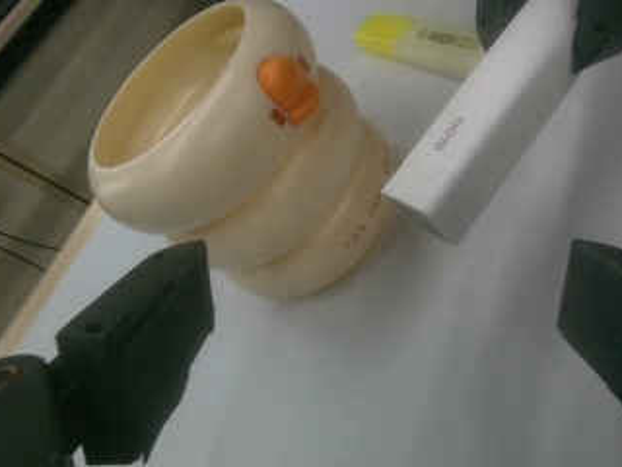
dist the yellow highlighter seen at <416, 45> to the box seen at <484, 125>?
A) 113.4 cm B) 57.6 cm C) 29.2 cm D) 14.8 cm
D) 14.8 cm
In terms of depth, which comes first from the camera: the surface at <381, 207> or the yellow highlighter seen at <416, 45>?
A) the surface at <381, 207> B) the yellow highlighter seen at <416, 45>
A) the surface at <381, 207>
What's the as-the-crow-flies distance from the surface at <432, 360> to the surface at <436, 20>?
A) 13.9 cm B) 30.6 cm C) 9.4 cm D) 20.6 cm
D) 20.6 cm
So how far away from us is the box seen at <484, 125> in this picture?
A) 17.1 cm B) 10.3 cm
B) 10.3 cm
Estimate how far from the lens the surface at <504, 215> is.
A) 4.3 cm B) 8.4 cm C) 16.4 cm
C) 16.4 cm
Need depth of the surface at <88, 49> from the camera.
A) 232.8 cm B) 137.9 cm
B) 137.9 cm
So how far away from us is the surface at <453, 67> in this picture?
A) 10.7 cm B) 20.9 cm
B) 20.9 cm
